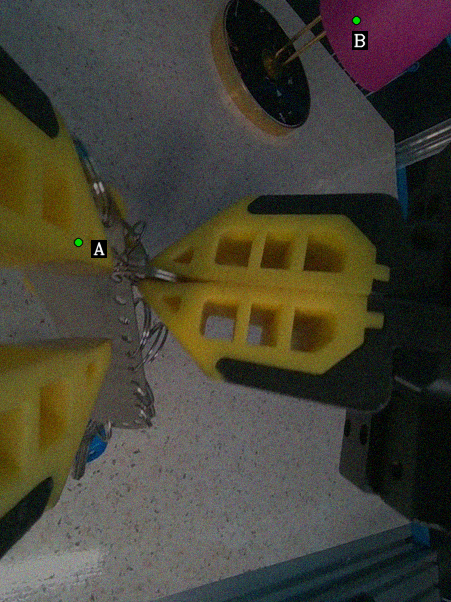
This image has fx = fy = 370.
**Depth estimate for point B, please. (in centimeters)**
approx. 25.2 centimeters

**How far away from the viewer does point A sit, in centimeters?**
approx. 7.3 centimeters

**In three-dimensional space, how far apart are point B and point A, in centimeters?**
approx. 28.4 centimeters

